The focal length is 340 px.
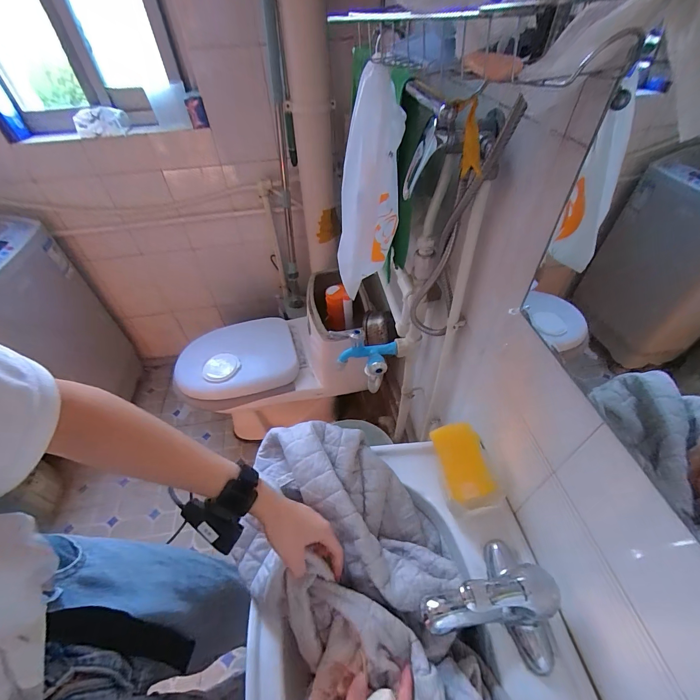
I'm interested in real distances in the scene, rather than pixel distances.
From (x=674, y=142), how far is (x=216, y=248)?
178.5 cm

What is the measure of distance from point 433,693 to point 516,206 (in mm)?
573

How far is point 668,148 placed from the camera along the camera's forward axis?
50.52 inches

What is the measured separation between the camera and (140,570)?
16.88 inches

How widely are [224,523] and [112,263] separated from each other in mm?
1375

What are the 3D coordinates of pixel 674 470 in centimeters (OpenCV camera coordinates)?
(45.5, 17.0, 47.7)

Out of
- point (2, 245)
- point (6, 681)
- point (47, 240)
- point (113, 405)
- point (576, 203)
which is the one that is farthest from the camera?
point (47, 240)

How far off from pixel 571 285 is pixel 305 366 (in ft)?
5.053

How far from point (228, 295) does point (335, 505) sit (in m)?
1.304

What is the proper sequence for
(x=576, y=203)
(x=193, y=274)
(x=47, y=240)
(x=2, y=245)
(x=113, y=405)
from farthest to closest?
(x=193, y=274), (x=47, y=240), (x=2, y=245), (x=576, y=203), (x=113, y=405)

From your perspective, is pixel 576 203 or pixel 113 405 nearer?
pixel 113 405

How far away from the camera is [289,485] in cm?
51.3

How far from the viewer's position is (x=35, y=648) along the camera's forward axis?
232mm

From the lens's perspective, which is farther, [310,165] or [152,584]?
[310,165]

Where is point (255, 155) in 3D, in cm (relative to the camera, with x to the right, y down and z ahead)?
(-32.4, -66.9, 116.7)

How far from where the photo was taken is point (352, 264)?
51.2cm

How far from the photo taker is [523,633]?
410 millimetres

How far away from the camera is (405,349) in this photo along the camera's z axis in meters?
0.745

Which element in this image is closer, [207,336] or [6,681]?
[6,681]

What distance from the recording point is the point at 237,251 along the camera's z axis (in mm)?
1393

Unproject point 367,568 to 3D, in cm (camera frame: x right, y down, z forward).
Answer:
(2.1, 27.2, 42.2)

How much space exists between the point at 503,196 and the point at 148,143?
1210 mm

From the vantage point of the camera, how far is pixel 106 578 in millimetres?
372
